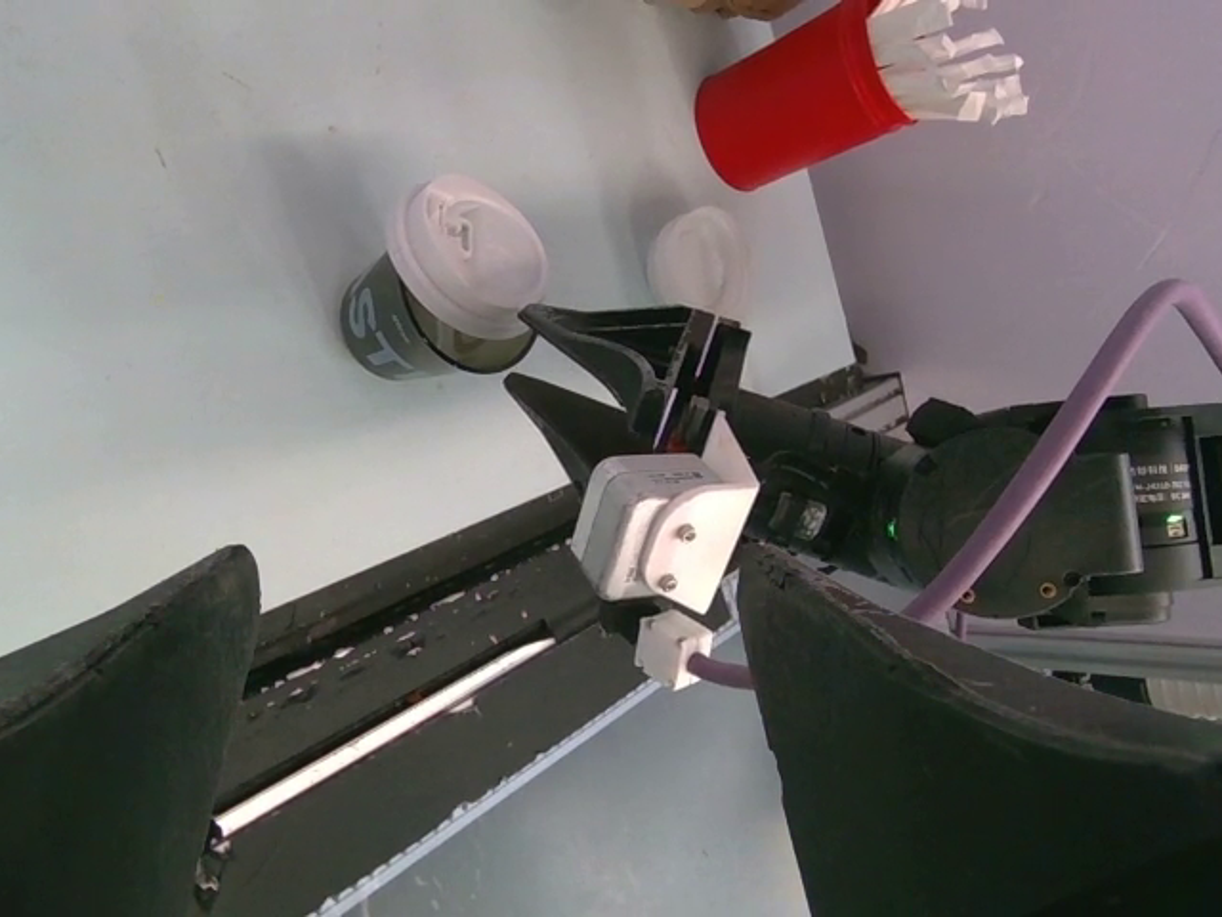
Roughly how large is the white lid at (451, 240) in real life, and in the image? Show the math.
Real span ≈ 7.4 cm
Opposite edges: (405, 199), (524, 305)
Span in the image = √((524 - 405)² + (305 - 199)²) = 159 px
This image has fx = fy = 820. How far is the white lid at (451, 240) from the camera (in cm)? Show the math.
Distance from the camera = focal length · real span / span in the image = 820 · 7.4 / 159 = 38.2 cm
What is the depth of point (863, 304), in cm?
87.9
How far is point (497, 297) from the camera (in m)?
0.393
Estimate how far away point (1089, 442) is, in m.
0.290
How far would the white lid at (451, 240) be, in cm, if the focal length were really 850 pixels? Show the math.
Distance from the camera = focal length · real span / span in the image = 850 · 7.4 / 159 = 39.6 cm
